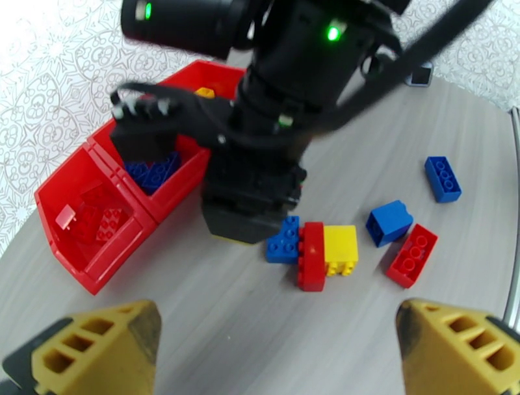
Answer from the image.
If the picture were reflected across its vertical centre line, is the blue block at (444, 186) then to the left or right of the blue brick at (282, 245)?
Left
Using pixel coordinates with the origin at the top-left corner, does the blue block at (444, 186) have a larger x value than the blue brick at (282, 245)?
Yes
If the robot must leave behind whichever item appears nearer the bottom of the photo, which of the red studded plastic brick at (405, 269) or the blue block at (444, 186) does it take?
The blue block
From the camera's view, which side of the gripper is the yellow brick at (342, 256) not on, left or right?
Left
